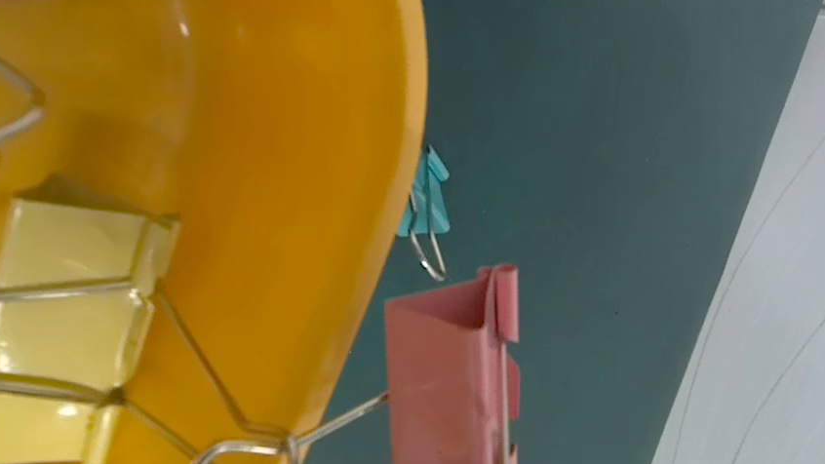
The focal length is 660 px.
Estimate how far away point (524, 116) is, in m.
0.269
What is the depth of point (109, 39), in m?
0.139
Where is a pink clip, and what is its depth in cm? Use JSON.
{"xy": [444, 409], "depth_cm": 9.7}
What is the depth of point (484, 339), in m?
0.094
